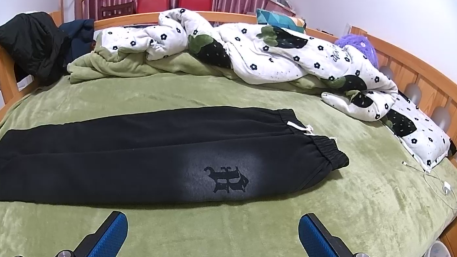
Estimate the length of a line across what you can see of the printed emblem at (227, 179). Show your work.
Physical size ≈ 6.2 cm
Opposite edges: (212, 179), (248, 179)
Size in the image = 248 − 212 = 36 px
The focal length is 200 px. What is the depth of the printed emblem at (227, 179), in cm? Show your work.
Distance = focal length × physical size ÷ size in the image = 200 × 6.2 ÷ 36 = 34.4 cm
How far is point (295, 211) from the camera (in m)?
0.322
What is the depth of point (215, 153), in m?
0.376
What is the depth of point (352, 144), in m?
0.491
